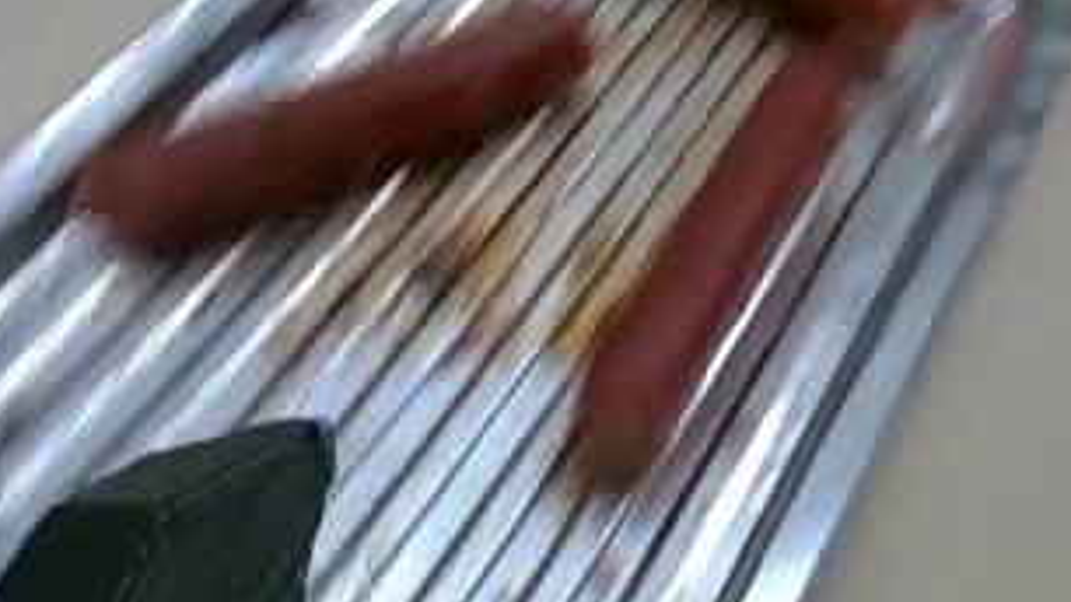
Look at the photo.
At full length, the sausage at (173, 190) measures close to 84mm.
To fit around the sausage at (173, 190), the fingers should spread 16mm.
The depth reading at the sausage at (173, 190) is 205mm.
